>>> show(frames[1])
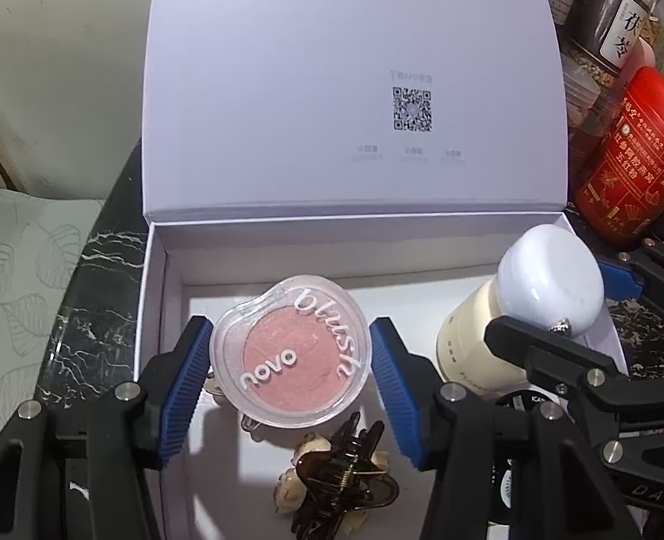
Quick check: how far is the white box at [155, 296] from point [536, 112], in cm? roughly 20.8 cm
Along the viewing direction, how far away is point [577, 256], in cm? roughly 11.8 cm
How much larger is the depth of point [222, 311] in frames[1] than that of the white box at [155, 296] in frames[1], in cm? roughly 4.6 cm
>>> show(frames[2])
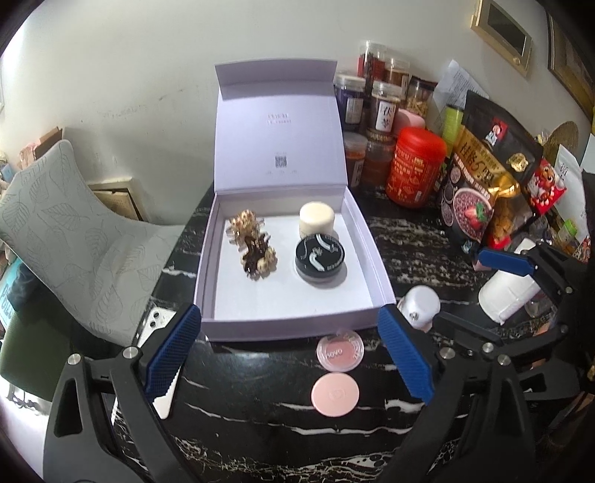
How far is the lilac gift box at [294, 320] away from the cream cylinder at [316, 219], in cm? roughly 15.7 cm
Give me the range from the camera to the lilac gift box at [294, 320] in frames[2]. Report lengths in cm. roughly 22.4 cm
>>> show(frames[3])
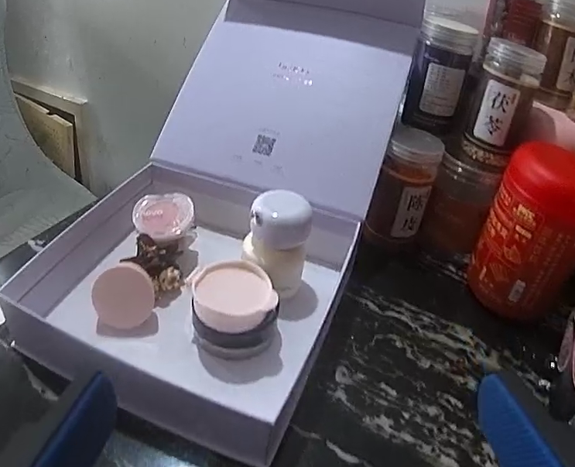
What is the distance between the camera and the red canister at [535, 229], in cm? roughly 36.8 cm
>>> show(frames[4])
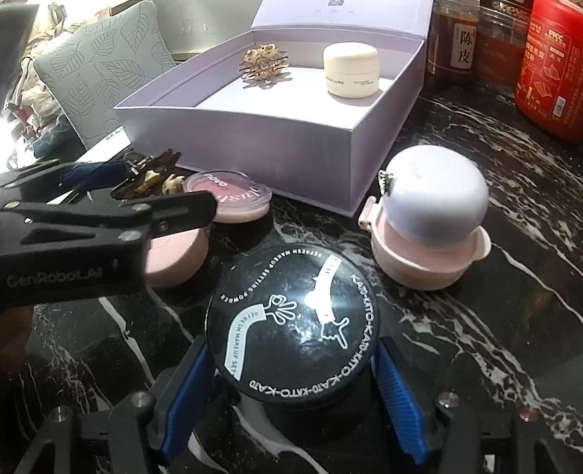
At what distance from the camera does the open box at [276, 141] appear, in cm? roughly 16.0 cm
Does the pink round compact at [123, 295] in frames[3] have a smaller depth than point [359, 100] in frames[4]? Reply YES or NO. NO
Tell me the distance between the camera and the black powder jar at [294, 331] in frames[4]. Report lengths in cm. roughly 10.3 cm
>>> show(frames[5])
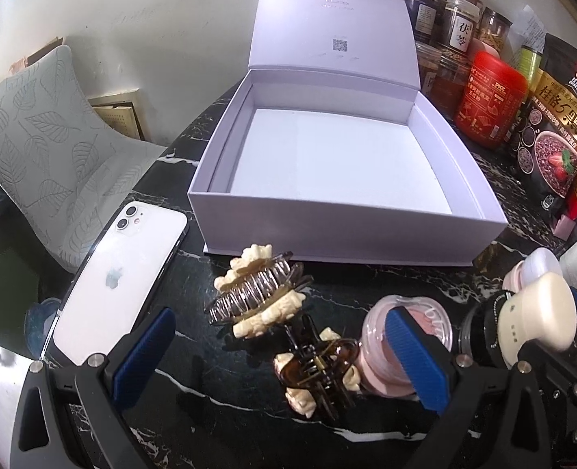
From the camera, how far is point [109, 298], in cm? roughly 14.1 cm
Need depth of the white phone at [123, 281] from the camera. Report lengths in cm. roughly 15.0 cm
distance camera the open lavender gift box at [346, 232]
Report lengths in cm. roughly 14.6 cm
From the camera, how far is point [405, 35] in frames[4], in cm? roughly 24.5 cm
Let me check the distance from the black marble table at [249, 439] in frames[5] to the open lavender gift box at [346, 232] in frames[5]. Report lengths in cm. roughly 13.8 cm
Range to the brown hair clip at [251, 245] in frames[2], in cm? roughly 30.7 cm
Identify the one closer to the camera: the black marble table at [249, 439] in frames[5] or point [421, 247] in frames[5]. the black marble table at [249, 439] in frames[5]
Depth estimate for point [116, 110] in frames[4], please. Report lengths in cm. roughly 21.7 cm
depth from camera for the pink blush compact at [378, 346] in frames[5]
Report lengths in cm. roughly 11.3 cm
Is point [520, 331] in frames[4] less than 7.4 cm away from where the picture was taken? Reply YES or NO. NO
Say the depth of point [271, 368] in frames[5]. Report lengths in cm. roughly 13.4 cm
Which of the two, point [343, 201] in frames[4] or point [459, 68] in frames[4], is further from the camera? point [459, 68] in frames[4]
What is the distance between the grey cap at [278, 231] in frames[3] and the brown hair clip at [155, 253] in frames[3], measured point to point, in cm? roughly 10.6 cm
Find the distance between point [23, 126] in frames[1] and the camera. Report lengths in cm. roughly 37.9 cm
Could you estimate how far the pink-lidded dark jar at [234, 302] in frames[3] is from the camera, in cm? roughly 33.8 cm
